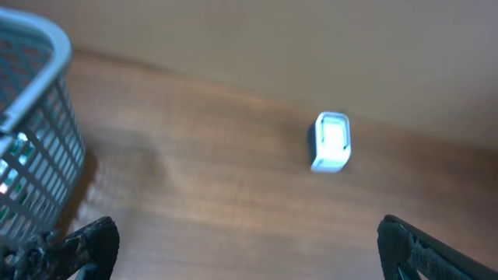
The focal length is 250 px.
**Question:** Need the left-right offset of the basket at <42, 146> wrt the fingertips. Reply in plain English.
**Answer:** Best guess: 275 millimeters to the left.

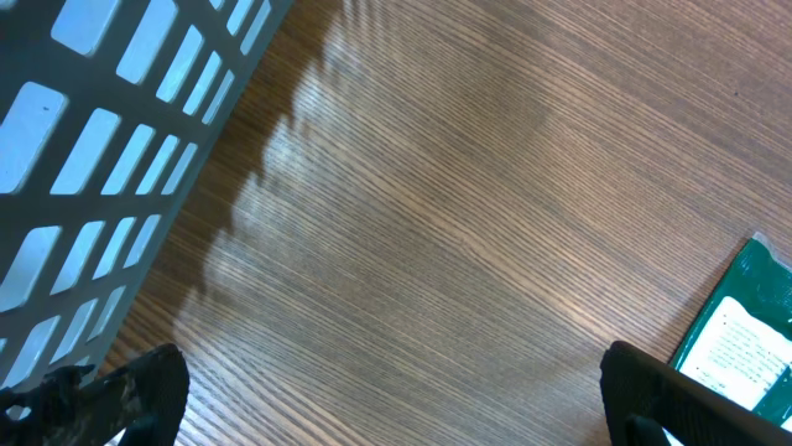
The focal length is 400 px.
**Question:** Need the left-right offset of the green package wrt the fingertips. Reply in plain English.
**Answer:** Best guess: 200 millimeters to the right.

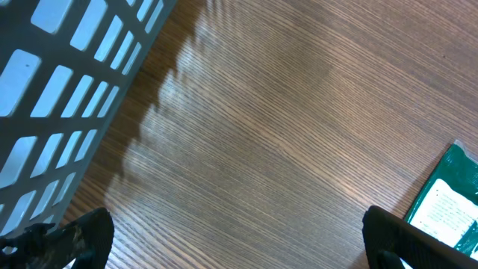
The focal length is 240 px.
**Question:** Need the left-right offset of the green package wrt the fingertips. Reply in plain English.
**Answer:** Best guess: 210 millimeters to the right.

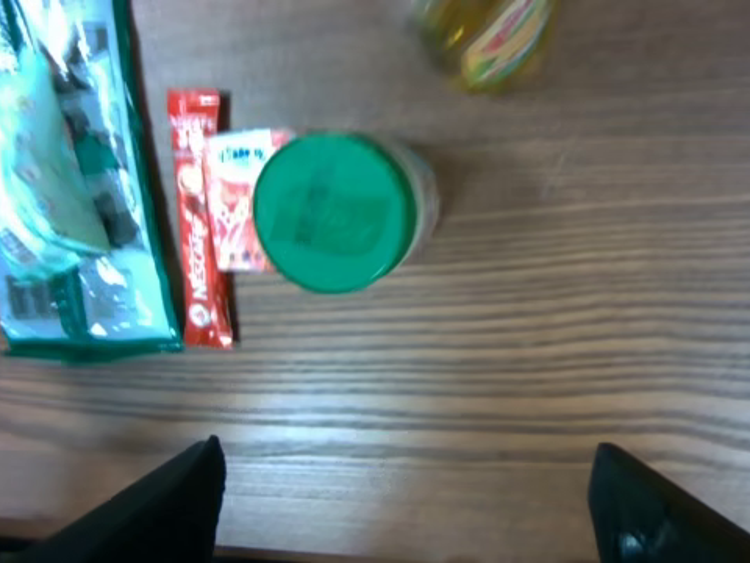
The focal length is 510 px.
**Question:** Need the left-right offset of the jar at <346, 194> wrt the fingertips. Reply in plain English.
**Answer:** Best guess: 24 millimeters to the left.

